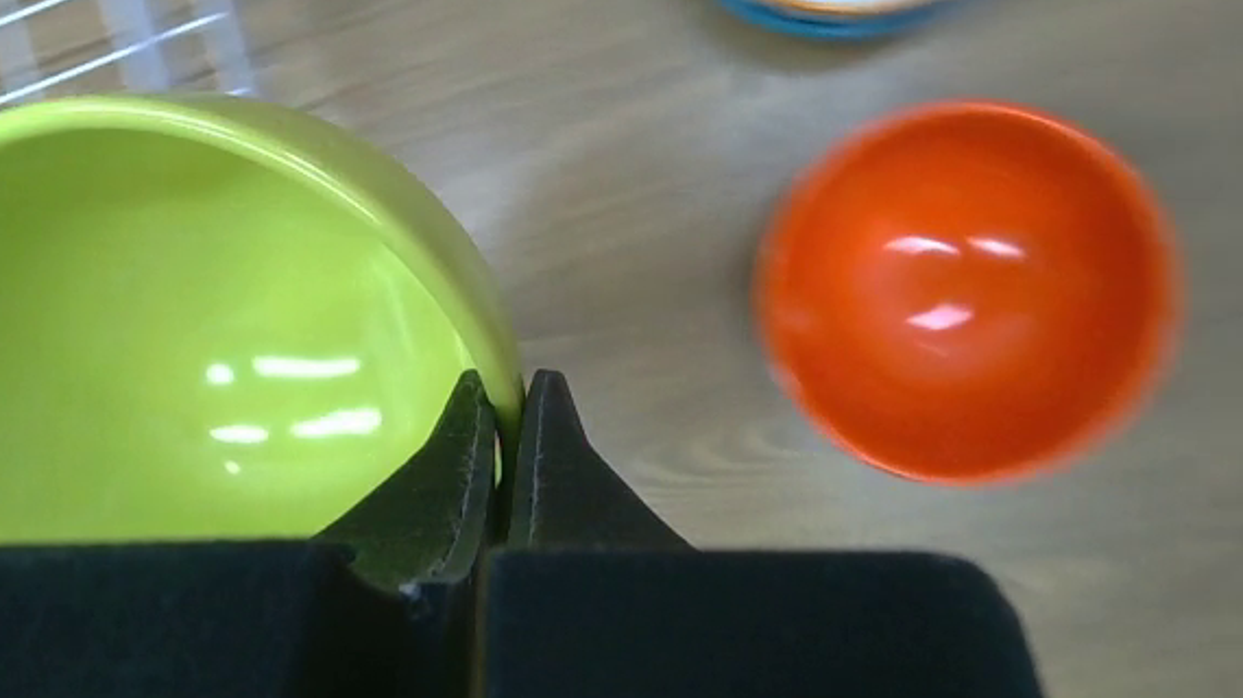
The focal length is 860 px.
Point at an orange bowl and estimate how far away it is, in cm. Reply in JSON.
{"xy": [967, 275], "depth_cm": 26.8}
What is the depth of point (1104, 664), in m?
0.30
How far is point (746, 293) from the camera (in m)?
0.31
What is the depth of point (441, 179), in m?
0.33
